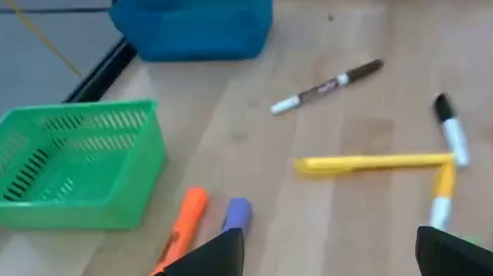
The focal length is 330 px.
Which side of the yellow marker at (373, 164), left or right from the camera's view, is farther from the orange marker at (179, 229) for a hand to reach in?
right
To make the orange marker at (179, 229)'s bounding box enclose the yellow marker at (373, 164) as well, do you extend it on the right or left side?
right
